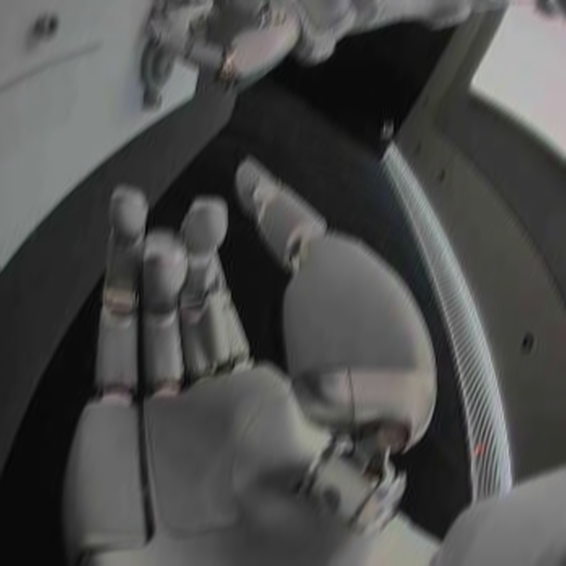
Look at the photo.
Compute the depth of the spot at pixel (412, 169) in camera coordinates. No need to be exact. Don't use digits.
two hundred nineteen centimetres
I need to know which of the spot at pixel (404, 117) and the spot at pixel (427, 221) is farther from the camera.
the spot at pixel (404, 117)
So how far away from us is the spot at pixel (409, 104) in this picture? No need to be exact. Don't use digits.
two hundred thirty centimetres
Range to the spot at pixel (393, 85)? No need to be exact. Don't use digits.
two hundred sixteen centimetres
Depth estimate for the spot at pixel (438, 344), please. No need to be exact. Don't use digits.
one hundred twenty-three centimetres
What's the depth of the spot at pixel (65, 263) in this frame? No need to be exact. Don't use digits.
eighteen centimetres
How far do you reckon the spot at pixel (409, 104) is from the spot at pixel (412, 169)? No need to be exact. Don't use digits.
eighty-eight centimetres
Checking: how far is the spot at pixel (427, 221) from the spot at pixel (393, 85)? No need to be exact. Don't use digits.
one hundred fifty-seven centimetres
